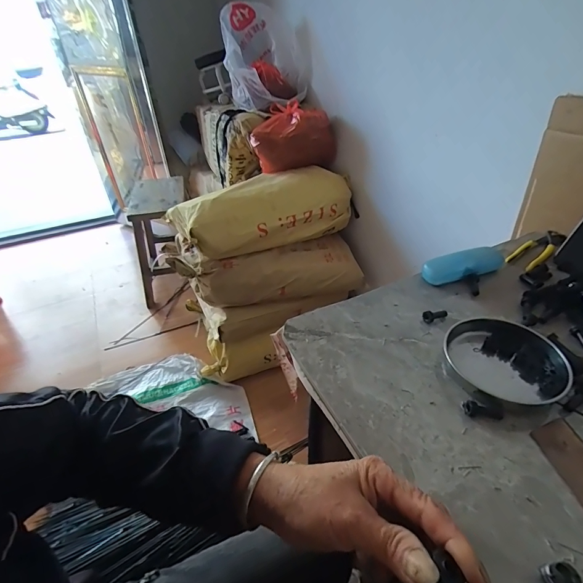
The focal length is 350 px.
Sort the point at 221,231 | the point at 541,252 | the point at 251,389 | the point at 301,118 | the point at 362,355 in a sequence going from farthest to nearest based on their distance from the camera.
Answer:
the point at 251,389
the point at 301,118
the point at 221,231
the point at 541,252
the point at 362,355

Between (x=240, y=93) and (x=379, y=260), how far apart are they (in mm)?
1026

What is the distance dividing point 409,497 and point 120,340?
1736 mm

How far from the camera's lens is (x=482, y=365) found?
0.47 metres

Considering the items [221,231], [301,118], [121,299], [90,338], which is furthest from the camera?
[121,299]

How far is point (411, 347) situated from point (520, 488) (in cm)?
19.8

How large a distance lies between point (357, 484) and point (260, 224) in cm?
97.7

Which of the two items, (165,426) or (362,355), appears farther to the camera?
(362,355)

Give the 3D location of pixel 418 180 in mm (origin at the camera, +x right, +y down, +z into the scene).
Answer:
(582, -511, 1603)

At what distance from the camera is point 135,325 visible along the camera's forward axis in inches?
70.37

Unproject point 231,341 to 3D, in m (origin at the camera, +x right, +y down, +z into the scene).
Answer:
(-0.230, 0.190, 1.334)

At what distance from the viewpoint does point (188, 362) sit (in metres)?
1.48

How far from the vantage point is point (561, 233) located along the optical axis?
0.72 m

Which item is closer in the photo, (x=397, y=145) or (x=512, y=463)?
(x=512, y=463)

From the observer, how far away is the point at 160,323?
1.81 meters

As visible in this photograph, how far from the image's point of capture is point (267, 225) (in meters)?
1.16

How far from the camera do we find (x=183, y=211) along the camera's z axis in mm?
1200

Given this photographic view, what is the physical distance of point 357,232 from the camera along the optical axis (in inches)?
71.47

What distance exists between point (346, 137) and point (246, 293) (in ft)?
2.46

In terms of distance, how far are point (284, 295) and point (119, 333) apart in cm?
95.2

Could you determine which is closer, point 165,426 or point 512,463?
point 165,426

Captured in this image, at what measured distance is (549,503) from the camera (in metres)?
0.34

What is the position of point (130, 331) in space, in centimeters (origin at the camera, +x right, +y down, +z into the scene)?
(-80.3, 20.1, 173.8)
